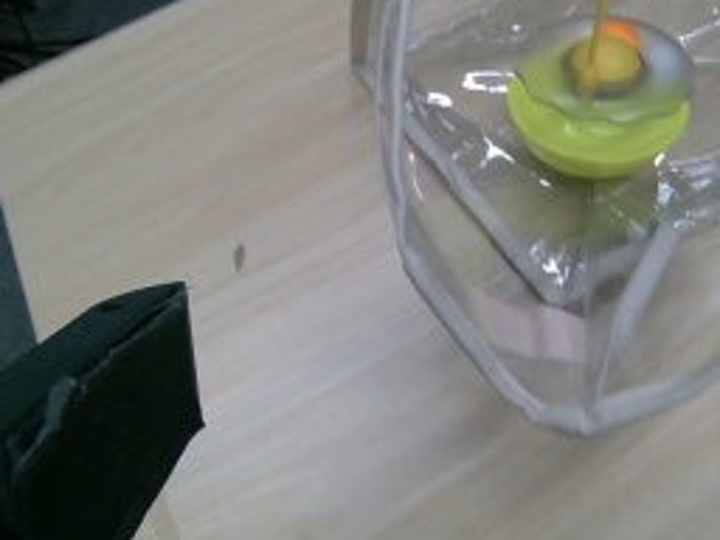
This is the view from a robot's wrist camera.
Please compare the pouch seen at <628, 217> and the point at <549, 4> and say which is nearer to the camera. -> The pouch seen at <628, 217> is closer.
